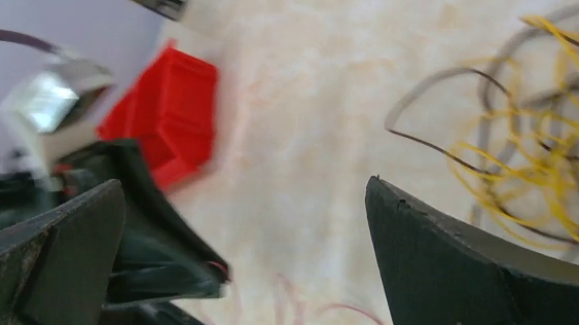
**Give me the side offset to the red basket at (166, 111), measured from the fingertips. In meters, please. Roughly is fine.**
0.10 m left.

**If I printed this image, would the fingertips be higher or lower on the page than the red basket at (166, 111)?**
Lower.

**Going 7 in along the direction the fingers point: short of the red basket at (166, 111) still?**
Yes.

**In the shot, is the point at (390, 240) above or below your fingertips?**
Below.

